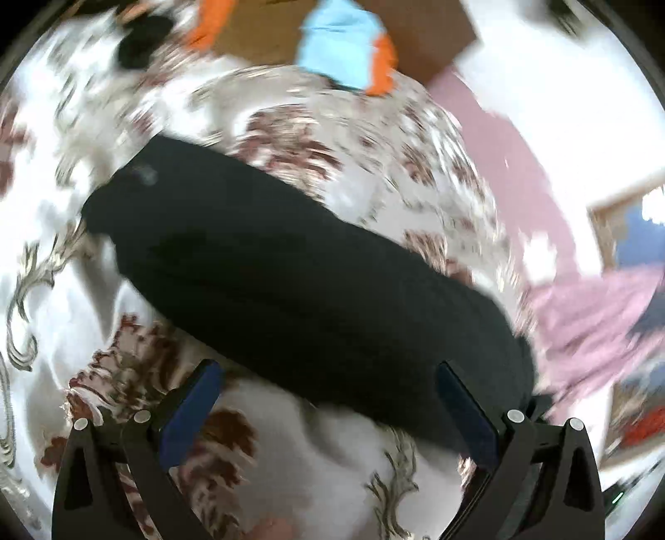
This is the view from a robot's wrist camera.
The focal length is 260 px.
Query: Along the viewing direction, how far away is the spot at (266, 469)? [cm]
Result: Roughly 9.9 centimeters
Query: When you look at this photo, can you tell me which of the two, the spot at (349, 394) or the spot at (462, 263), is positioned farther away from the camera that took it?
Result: The spot at (462, 263)
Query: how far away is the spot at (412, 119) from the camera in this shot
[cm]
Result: Roughly 63.2 centimeters
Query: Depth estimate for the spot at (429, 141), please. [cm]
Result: Roughly 66.4 centimeters
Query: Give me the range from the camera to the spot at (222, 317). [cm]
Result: Roughly 12.8 centimeters
